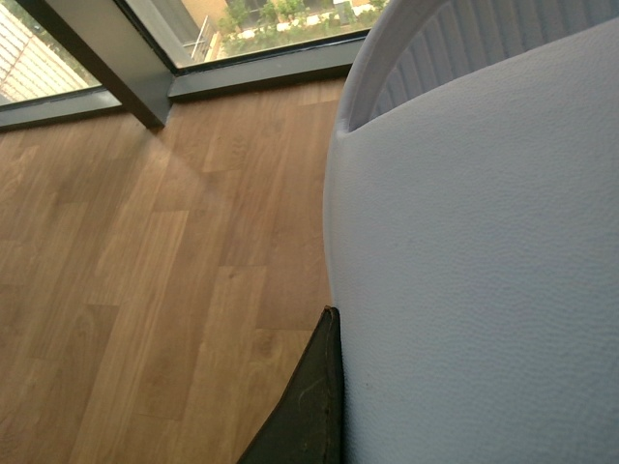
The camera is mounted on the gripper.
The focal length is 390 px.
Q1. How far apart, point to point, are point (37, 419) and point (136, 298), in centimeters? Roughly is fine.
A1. 29 centimeters

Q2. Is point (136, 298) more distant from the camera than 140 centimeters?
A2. no

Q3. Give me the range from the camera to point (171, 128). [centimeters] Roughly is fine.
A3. 101 centimeters

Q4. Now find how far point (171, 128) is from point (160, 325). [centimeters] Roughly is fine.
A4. 53 centimeters

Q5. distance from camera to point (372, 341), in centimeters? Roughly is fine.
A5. 7 centimeters

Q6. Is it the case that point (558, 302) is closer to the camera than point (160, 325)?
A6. yes

